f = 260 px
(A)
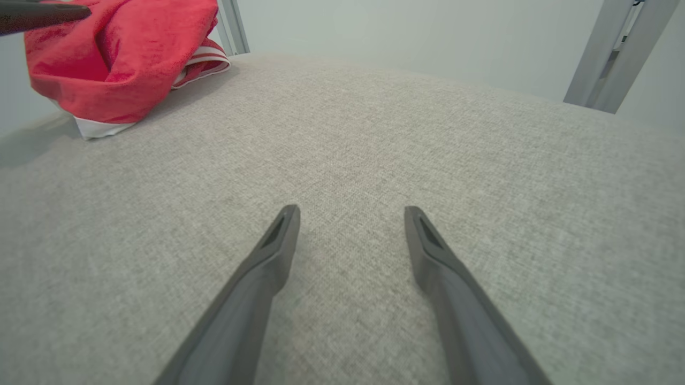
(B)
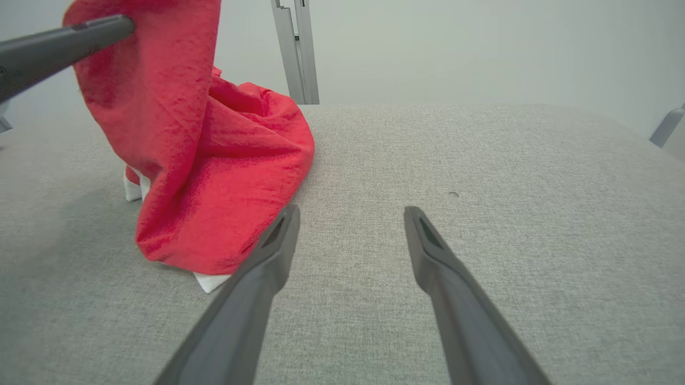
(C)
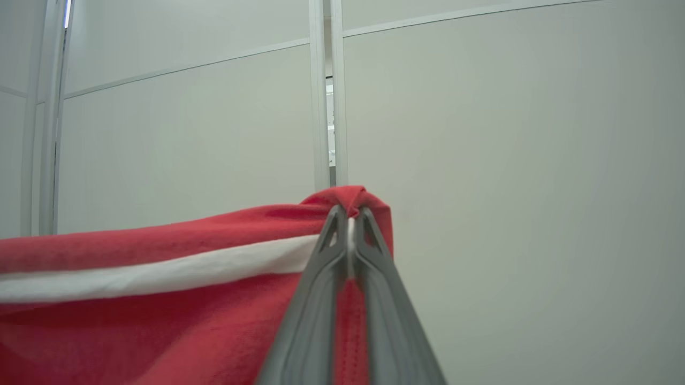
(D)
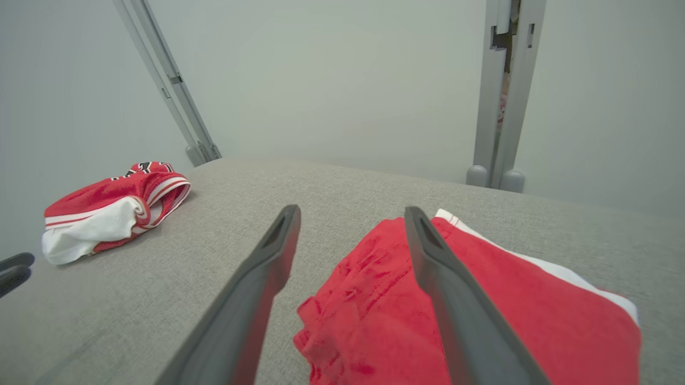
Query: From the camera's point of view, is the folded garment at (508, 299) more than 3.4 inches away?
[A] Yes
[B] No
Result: [A] Yes
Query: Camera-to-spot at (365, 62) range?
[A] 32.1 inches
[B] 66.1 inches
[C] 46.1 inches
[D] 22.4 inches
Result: [D] 22.4 inches
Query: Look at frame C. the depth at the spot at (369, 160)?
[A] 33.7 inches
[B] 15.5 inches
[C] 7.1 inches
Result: [B] 15.5 inches
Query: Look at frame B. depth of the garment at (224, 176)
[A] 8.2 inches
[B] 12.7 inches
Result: [A] 8.2 inches
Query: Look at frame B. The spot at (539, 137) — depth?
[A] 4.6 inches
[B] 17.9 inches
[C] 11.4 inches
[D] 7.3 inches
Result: [C] 11.4 inches
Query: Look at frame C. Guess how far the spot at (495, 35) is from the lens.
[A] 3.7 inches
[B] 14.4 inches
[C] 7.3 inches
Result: [B] 14.4 inches
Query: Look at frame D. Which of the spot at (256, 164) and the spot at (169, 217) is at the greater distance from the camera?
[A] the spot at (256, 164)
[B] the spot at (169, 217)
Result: [A] the spot at (256, 164)
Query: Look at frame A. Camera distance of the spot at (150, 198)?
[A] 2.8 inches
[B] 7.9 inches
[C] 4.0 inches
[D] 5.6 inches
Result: [D] 5.6 inches
